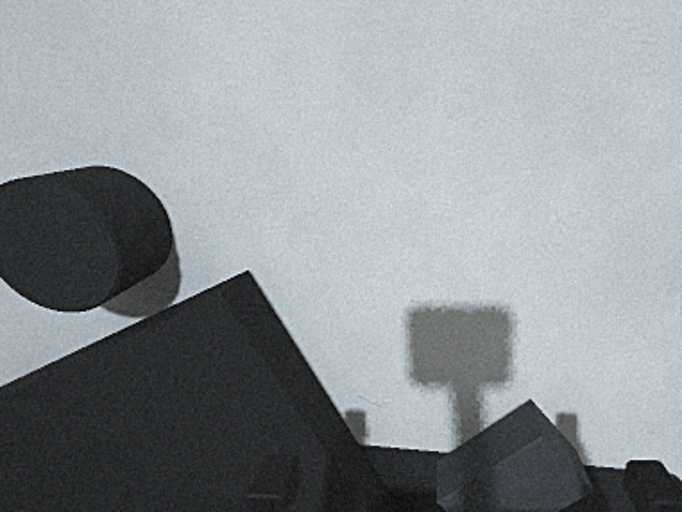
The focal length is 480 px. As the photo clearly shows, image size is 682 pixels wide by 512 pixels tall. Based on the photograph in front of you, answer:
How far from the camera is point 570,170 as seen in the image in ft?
0.591

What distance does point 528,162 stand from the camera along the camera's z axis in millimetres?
182

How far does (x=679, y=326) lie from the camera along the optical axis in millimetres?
187

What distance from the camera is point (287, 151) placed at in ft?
0.657

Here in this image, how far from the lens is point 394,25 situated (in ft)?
0.590

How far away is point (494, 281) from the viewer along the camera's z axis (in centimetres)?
19.8

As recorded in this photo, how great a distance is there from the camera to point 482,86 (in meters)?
0.179

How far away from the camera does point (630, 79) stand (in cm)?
16.7
